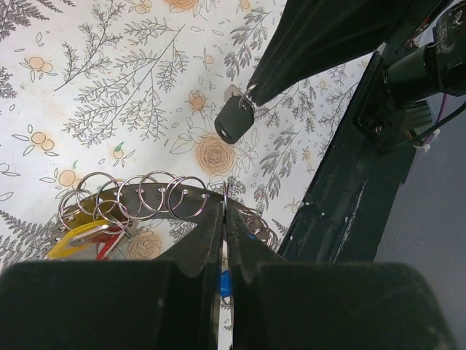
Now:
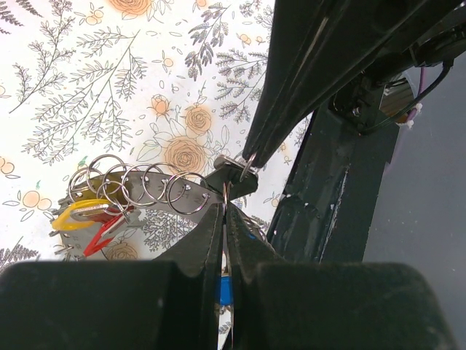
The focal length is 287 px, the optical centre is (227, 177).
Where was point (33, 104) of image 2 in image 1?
[78, 85]
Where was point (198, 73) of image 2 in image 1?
[235, 73]
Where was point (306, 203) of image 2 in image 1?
[322, 213]
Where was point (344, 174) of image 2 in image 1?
[361, 189]
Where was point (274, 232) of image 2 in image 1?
[291, 237]
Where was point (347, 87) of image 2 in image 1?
[373, 104]
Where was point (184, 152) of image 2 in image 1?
[215, 149]
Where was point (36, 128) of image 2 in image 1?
[78, 109]
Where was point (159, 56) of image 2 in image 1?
[200, 52]
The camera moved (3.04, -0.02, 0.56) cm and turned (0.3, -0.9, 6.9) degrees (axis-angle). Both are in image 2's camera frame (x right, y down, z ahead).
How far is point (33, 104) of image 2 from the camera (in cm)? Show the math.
Match in image 1: (78, 85)
Lens distortion: small
Without the rotation = (78, 85) rotated by (-0.3, 0.9, -6.9) degrees = (74, 106)
Parallax in x = 74 - 33 = 41 px
Pixels from centre = 74 - 227 = -153 px
Depth = (focal length * move right - pixels from centre * move ahead) / parallax = (287 * 3.04 - (-153) * 0.56) / 41 = (872.48 - (-85.68)) / 41 = 958.16 / 41 = 23.4 cm
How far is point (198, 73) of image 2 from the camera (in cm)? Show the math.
Match in image 1: (235, 73)
Lens distortion: small
Without the rotation = (235, 73) rotated by (-0.3, 0.9, -6.9) degrees = (227, 74)
Parallax in x = 227 - 198 = 29 px
Pixels from centre = 227 - 227 = 0 px
Depth = (focal length * move right - pixels from centre * move ahead) / parallax = (287 * 3.04 - 0 * 0.56) / 29 = (872.48 - 0) / 29 = 872.48 / 29 = 30.1 cm
